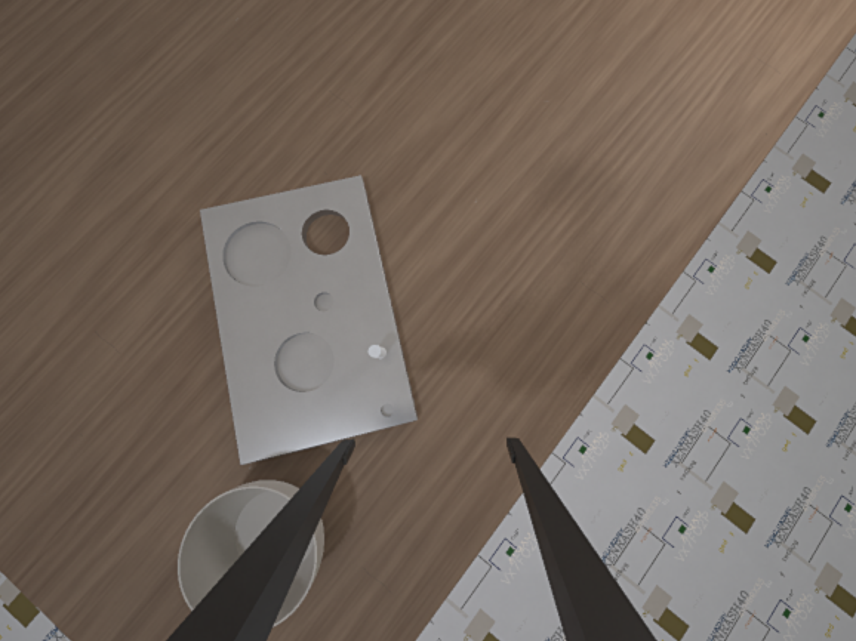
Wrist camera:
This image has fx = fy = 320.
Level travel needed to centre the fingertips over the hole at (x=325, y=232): 16.6cm
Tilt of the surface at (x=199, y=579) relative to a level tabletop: 82°
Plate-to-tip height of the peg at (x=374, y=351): 2.2cm
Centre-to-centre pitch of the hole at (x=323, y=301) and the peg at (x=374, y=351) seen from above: 5.8cm
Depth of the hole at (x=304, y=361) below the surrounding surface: 0.5cm
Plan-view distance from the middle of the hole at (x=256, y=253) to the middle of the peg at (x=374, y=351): 12.2cm
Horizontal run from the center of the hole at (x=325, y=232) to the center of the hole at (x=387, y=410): 14.4cm
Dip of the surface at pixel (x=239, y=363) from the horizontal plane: 0°
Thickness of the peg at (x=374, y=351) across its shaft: 0.9cm
